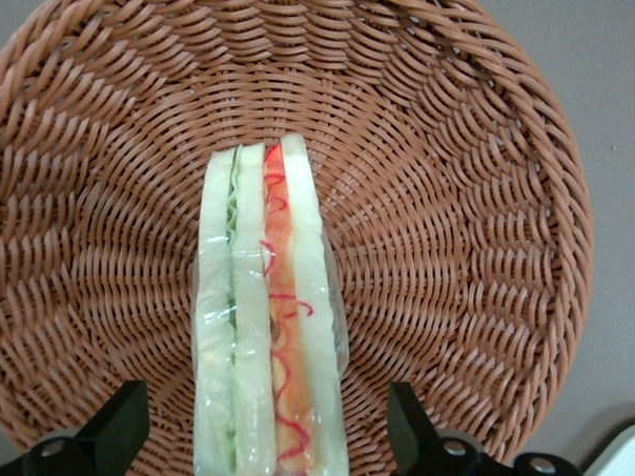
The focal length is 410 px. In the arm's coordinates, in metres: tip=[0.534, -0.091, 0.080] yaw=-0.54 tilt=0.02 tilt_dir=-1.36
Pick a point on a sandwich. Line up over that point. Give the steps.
Sandwich: at (267, 327)
Where the gripper would land: (271, 388)
Offset right in the picture: about 0.001 m
Offset up in the picture: about 0.033 m
Picture right, in the arm's axes = (cos(yaw), sin(yaw)) = (cos(-0.54), sin(-0.54)) = (0.858, -0.514)
Picture up, in the arm's axes = (-sin(yaw), cos(yaw)) = (0.514, 0.858)
Move = offset right * picture right + offset up * picture up = 0.001 * (0.858, -0.514) + 0.033 * (0.514, 0.858) = (0.018, 0.028) m
Goal = tip + move = (0.534, -0.091) + (0.018, 0.028) = (0.552, -0.063) m
Distance to move = sqrt(0.018^2 + 0.028^2) = 0.033 m
Lined up before moving (within 0.02 m)? 0.033 >= 0.02, so no
